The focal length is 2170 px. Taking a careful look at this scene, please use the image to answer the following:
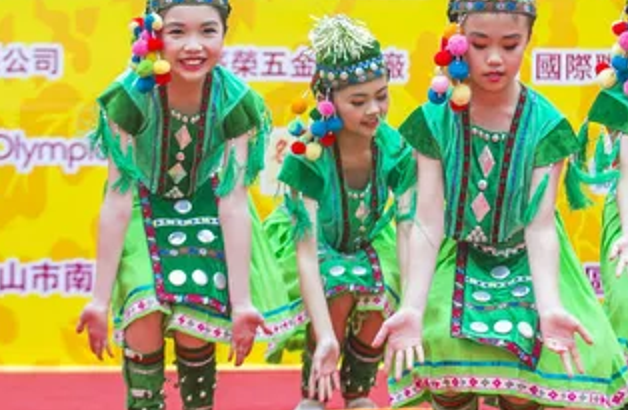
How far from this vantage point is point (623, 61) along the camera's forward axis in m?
5.73

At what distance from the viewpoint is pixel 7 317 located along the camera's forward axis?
841 cm

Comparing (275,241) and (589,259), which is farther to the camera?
(589,259)

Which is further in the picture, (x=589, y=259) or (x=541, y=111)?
(x=589, y=259)

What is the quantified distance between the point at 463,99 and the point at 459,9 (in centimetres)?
24

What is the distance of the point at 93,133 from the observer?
5782 millimetres

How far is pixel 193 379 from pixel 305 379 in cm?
109

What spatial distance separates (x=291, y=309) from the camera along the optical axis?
251 inches

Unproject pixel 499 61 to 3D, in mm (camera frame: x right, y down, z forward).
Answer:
(417, -325, 4876)

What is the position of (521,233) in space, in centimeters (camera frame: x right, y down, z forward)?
(48, 6, 497)

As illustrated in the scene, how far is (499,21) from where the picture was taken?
16.1 ft

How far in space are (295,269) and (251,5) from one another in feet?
5.86

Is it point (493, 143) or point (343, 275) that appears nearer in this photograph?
point (493, 143)

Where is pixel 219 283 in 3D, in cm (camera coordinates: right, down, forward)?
(-25, 20, 569)

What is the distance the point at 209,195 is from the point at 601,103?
107 centimetres

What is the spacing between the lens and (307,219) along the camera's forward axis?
6098 mm

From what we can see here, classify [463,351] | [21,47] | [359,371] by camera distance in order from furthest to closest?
[21,47], [359,371], [463,351]

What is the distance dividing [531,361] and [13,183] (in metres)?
3.91

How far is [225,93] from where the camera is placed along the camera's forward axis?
5713mm

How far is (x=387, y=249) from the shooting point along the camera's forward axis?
669 centimetres

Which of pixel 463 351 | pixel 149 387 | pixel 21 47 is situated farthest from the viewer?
pixel 21 47

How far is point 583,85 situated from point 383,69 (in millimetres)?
2123

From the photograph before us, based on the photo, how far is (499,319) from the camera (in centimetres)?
486
